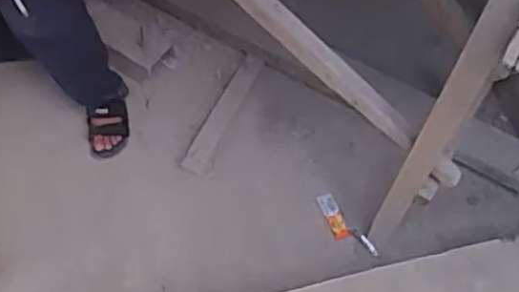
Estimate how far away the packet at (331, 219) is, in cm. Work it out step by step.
Edges: (322, 194), (344, 239)
Actual size ~ 13.6 cm
Apparent size = sqrt((344 - 322)**2 + (239 - 194)**2) = 50 px
Focal length ~ 650 px
Depth = focal length * actual size / apparent size = 650 * 13.6 / 50 = 176.8 cm
